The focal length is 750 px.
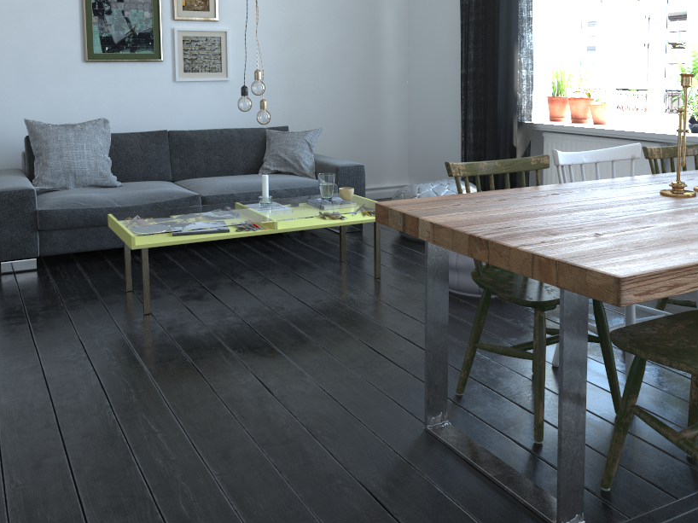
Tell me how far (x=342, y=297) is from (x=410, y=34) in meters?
3.43

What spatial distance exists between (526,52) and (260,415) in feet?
11.1

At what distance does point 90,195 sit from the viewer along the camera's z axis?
4626 millimetres

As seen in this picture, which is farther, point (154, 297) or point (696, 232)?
point (154, 297)

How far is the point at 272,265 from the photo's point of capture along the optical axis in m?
4.48

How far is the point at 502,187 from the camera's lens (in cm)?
538

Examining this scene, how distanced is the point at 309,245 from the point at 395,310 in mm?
1453

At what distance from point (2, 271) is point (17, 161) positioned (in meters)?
1.26

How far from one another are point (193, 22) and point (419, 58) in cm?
197

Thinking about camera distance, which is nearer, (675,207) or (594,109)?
(675,207)

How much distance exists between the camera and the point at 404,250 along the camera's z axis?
189 inches

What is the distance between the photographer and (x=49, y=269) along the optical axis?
4.47 m

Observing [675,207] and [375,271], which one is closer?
[675,207]

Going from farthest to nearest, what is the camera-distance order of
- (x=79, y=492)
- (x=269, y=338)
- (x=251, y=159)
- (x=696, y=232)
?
1. (x=251, y=159)
2. (x=269, y=338)
3. (x=79, y=492)
4. (x=696, y=232)

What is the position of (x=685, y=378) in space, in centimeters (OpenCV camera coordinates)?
(124, 43, 284)

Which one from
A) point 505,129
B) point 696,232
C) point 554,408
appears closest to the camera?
point 696,232

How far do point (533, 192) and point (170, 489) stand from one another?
4.78 feet

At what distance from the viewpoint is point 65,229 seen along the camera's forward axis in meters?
4.46

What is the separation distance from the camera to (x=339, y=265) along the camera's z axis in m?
4.46

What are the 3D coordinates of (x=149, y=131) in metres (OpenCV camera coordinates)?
(-1.42, -0.92, 5.33)

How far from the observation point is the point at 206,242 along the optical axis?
510 centimetres

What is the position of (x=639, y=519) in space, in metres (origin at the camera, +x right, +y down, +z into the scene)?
(0.74, 0.64, 2.00)

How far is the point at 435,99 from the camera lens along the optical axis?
6240 millimetres
